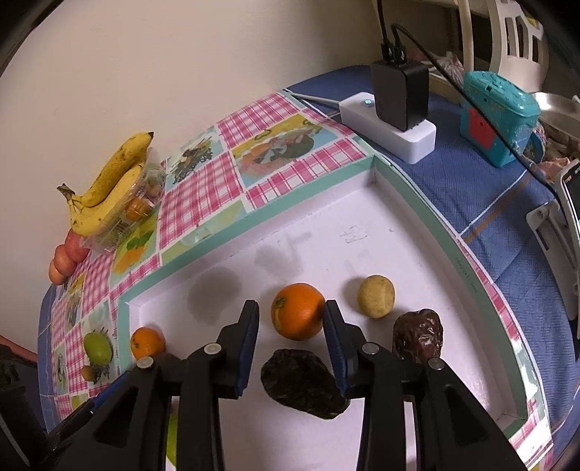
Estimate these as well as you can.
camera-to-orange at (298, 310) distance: 11 cm
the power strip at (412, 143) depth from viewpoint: 18 cm
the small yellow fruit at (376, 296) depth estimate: 12 cm
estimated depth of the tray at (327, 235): 18 cm
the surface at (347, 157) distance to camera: 21 cm
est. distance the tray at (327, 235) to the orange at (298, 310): 8 cm
